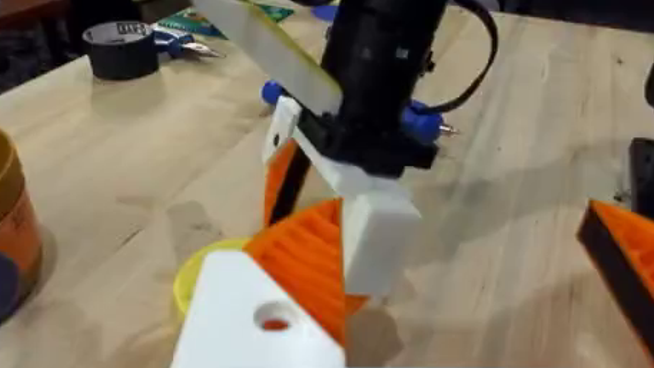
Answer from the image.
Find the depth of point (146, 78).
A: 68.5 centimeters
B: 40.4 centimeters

A

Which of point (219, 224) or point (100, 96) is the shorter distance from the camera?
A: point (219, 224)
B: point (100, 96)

A

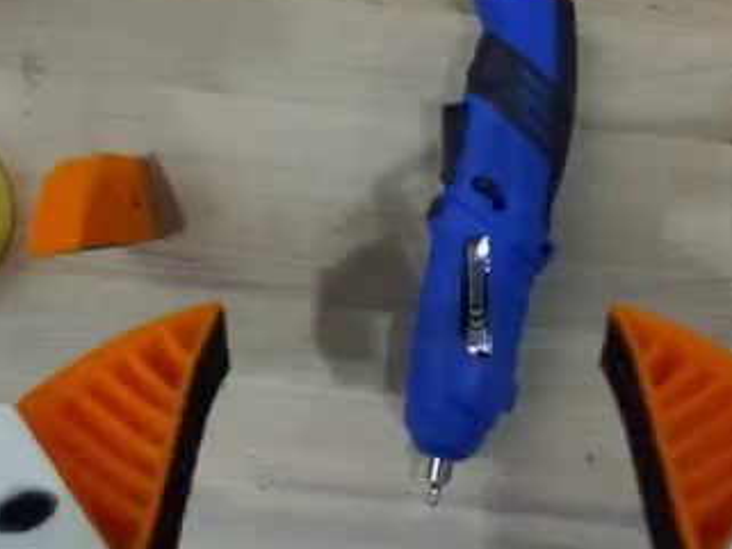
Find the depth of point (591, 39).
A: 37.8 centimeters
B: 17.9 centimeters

A

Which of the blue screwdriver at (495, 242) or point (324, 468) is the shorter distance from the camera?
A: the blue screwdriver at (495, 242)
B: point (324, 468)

A

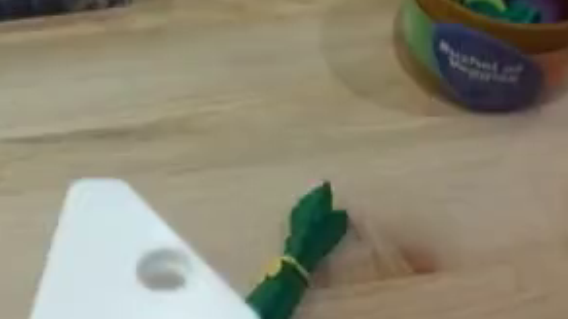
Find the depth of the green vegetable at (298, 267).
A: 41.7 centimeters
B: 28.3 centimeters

A

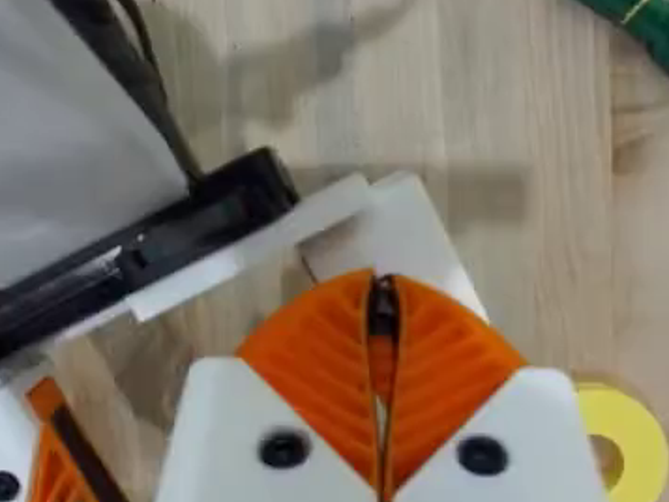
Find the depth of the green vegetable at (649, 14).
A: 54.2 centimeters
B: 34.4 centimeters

B

